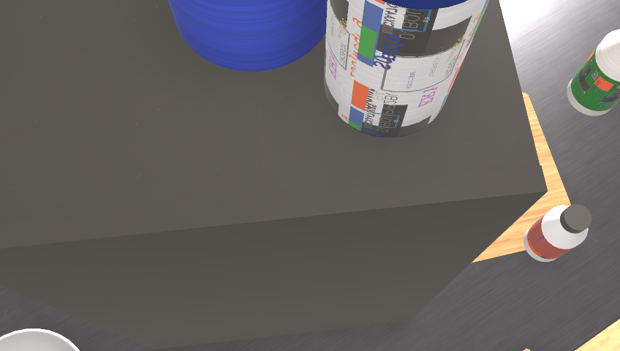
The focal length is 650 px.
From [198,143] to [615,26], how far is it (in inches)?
31.29

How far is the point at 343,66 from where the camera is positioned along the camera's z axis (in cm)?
29.1

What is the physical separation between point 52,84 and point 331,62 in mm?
156

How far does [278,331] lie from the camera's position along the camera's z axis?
29.31 inches

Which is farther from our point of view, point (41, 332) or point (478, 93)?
point (41, 332)

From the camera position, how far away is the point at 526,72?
90.3 centimetres

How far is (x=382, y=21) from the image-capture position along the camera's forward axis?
0.241 meters

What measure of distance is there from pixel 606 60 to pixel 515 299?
1.012ft

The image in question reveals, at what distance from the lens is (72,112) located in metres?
0.344

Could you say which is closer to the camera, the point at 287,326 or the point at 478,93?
the point at 478,93

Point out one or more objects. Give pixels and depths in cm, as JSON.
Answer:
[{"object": "bottle", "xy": [557, 232], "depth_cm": 72.9}]

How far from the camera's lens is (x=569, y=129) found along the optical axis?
873mm

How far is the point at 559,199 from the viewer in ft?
2.742

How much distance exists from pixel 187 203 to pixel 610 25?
81.0 cm

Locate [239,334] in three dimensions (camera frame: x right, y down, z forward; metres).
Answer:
(-0.079, 0.179, 0.730)

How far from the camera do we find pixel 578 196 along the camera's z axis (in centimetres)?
84.0

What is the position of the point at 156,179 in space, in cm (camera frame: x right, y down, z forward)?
(-7.8, 0.2, 33.1)

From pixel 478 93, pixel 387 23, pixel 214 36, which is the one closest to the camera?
pixel 387 23
